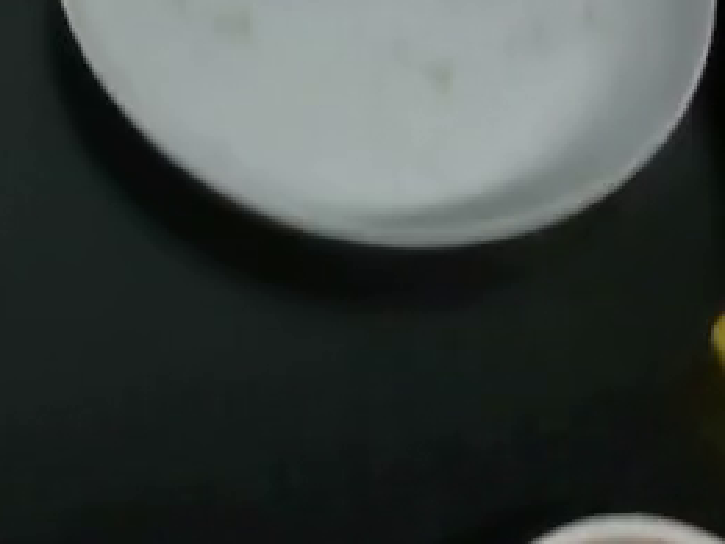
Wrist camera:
**Report the depth value at the surface at (518, 412). Measure in cm.**
44.4 centimetres

**Camera distance of the surface at (254, 273)? Measure in cm.**
44.8 centimetres

**Calculate the distance from the surface at (51, 115) to the surface at (59, 301). Measure in cm.**
5.8 centimetres

**What's the z-distance of the surface at (51, 115) from the camera? Measure in cm.**
45.9 centimetres

**the depth at the surface at (176, 409)? Measure in cm.**
42.6 centimetres

**What distance is there between the surface at (518, 412) and the surface at (348, 331)? Measure in cm.**
4.9 centimetres

